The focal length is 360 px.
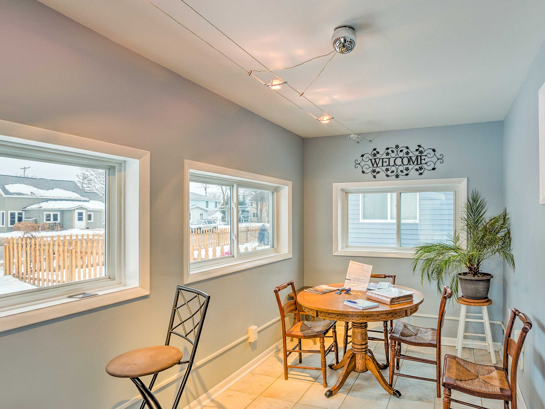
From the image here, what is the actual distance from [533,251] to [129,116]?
110 inches

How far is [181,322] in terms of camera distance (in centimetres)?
246

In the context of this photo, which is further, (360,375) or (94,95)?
(360,375)

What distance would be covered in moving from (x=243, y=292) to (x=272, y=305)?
64cm

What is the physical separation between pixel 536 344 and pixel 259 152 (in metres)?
2.88

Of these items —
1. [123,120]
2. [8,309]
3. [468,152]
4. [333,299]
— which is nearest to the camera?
[8,309]

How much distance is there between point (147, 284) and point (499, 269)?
3548 millimetres

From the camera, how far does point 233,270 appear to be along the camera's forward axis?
11.1 ft

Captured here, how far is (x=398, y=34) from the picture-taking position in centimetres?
203

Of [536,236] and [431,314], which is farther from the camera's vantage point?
[431,314]

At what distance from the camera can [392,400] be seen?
9.42 feet

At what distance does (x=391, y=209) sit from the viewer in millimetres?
4593

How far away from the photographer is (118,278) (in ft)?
8.26

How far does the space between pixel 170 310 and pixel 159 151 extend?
115 centimetres

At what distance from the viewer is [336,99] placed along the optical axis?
3268mm

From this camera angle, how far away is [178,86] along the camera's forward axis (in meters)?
2.78

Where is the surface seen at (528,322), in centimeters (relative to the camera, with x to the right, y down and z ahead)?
(142, 65, 187)

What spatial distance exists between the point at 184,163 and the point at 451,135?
122 inches

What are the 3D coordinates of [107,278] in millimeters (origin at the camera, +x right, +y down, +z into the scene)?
(-1049, 475, 2483)

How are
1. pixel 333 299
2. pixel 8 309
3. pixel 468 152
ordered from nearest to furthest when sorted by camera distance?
pixel 8 309, pixel 333 299, pixel 468 152

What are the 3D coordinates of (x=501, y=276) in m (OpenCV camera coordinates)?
(2.52, 0.80, 3.75)

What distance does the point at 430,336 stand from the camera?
2.94 m

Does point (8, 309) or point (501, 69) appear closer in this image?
point (8, 309)
